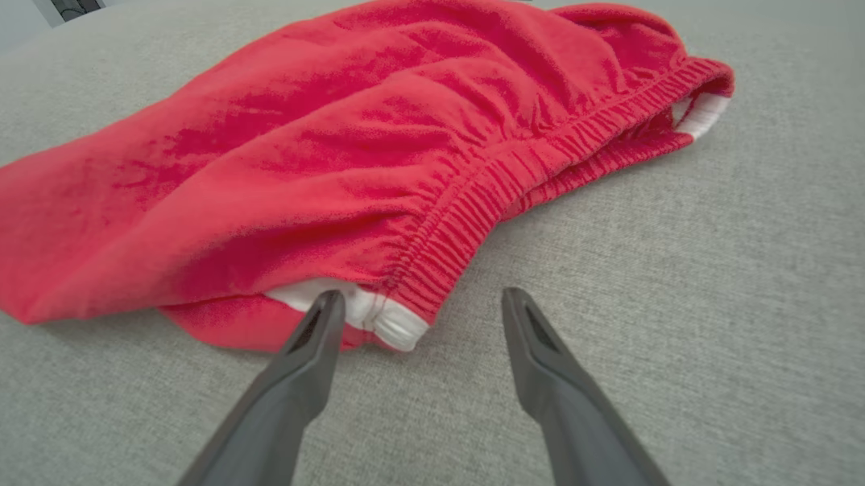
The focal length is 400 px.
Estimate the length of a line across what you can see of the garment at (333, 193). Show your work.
True span ≈ 28.1 cm
Edges: (37, 322), (681, 44)
Span in pixels = sqrt((681 - 37)^2 + (322 - 44)^2) = 701 px
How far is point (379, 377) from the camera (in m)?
0.133
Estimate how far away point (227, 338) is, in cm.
13.6
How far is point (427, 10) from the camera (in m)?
0.173
